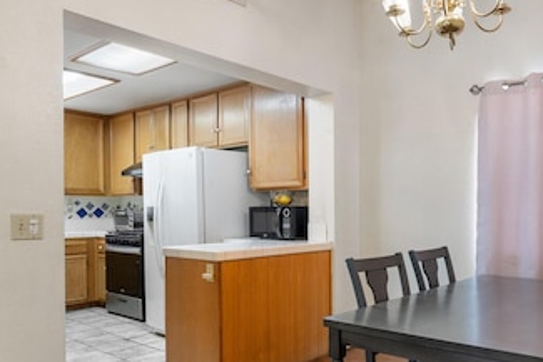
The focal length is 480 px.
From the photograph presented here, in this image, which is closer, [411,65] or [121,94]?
[411,65]

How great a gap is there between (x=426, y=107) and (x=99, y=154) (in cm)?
441

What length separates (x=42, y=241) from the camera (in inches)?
88.2

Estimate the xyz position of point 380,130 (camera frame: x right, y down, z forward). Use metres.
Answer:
(0.86, -0.39, 3.69)

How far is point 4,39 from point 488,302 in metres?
2.25

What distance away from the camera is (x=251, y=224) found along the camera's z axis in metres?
4.60

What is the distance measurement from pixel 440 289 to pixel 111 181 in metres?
5.03

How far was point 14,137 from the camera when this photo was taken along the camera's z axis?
2215 millimetres

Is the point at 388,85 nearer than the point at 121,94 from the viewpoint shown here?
Yes

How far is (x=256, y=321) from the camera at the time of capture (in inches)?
123

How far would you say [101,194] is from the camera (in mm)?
6505

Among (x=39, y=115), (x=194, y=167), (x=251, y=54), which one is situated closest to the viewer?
(x=39, y=115)

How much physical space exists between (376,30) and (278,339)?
244 centimetres

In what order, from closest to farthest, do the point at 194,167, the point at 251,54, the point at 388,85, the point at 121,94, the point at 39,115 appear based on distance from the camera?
1. the point at 39,115
2. the point at 251,54
3. the point at 388,85
4. the point at 194,167
5. the point at 121,94

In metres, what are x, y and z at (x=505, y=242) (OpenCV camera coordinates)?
(1.52, 0.39, 2.85)

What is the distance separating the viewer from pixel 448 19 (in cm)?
183

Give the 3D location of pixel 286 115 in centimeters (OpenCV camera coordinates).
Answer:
(16, -53, 414)

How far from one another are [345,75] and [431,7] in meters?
1.70

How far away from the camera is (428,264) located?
252 cm

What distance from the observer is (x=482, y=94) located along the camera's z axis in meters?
3.08

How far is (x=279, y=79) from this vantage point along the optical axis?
3.25 meters

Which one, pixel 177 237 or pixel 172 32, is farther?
pixel 177 237

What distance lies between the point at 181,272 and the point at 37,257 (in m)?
1.16
